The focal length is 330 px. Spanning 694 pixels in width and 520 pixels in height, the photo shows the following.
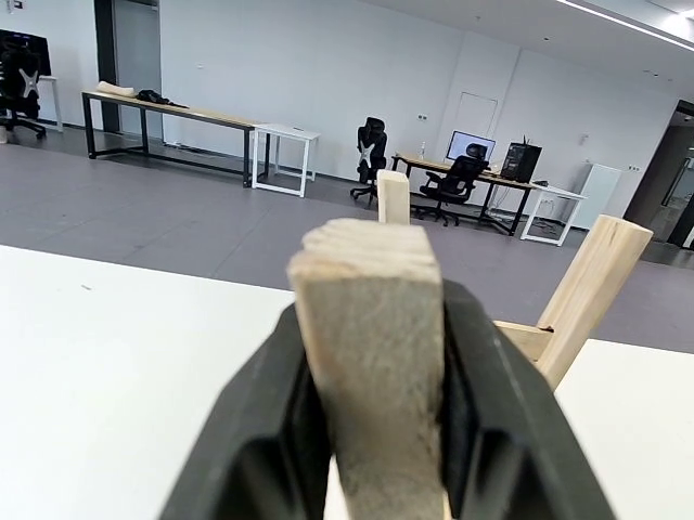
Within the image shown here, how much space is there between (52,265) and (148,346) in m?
0.22

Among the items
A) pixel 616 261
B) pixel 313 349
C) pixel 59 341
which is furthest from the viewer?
pixel 59 341

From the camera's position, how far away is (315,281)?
5.8 cm

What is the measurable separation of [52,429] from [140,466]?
7.8 centimetres

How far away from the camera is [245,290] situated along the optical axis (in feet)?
1.54

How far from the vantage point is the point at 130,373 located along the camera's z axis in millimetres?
310

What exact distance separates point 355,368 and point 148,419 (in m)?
0.30

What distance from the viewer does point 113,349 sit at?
33.1 centimetres

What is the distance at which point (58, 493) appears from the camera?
0.699 ft

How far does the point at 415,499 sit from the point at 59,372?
36.6 cm

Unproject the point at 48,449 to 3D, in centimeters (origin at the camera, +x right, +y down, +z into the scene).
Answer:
(-23.3, 12.6, 23.6)

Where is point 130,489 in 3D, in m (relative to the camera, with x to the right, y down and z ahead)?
(-0.164, 0.148, 0.227)

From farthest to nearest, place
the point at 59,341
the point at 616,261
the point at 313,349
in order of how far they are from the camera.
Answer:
the point at 59,341 → the point at 616,261 → the point at 313,349

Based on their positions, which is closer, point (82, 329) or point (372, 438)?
point (372, 438)

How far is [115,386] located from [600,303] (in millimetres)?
392

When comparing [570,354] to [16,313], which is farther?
[16,313]

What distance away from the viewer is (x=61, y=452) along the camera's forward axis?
237 mm

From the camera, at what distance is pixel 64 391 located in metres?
0.28

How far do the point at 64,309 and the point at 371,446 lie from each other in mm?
453

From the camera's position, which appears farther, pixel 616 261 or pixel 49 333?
pixel 49 333

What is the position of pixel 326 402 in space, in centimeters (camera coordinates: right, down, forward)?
(-0.8, 2.5, 6.4)

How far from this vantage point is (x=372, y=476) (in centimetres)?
7.1

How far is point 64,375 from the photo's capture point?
0.961ft
